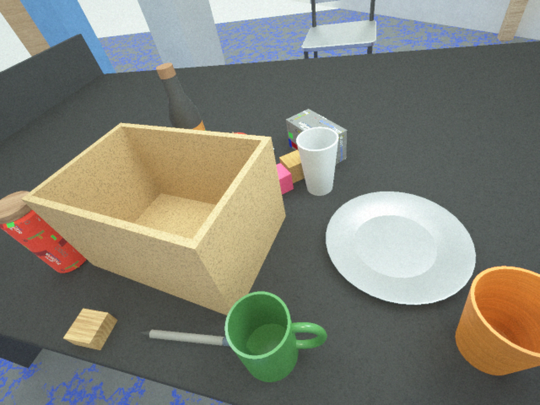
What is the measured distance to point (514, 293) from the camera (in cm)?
30.6

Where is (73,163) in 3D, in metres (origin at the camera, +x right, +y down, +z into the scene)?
(-0.307, -0.061, 0.449)

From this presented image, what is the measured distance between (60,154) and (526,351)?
1.051 meters

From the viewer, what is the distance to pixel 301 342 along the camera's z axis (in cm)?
34.6

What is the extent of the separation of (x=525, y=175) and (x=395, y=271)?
316 mm

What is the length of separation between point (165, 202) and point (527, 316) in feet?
1.939

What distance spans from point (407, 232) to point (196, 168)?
37.2 centimetres

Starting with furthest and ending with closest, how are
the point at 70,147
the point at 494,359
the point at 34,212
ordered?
the point at 70,147 → the point at 34,212 → the point at 494,359

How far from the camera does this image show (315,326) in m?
0.309

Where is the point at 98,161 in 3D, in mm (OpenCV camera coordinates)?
(-290, -69, 485)

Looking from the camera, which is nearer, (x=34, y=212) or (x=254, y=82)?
(x=34, y=212)

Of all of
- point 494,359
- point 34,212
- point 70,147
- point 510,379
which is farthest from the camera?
point 70,147

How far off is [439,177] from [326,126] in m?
0.232

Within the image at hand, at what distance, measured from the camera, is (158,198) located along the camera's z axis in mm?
618

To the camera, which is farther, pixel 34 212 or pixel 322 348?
pixel 34 212

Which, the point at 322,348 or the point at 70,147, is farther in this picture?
the point at 70,147

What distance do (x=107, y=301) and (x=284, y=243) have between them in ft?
0.986

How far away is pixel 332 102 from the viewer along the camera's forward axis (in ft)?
2.597

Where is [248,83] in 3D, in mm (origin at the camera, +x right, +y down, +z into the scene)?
(-73, -406, 977)

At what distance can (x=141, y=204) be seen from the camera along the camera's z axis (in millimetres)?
585

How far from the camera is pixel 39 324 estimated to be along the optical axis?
452mm

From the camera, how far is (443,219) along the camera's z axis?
1.479ft

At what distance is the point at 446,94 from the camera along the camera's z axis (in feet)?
2.378
